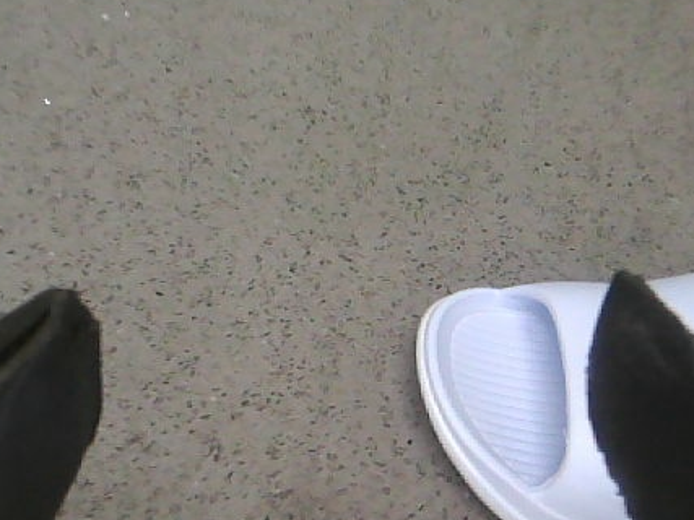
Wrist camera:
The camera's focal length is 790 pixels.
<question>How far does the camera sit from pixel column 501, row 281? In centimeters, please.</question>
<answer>Looks like 35.5 cm.</answer>
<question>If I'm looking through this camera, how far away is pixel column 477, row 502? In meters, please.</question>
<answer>The depth is 0.296 m.</answer>
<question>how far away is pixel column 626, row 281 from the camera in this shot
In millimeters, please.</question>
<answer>Maybe 106 mm.</answer>
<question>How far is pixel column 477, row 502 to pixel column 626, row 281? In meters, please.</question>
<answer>Looks like 0.207 m.</answer>
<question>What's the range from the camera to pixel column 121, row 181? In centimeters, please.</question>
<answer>The camera is 37.2 cm from pixel column 121, row 181.</answer>
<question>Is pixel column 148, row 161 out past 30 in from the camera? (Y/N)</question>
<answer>N</answer>
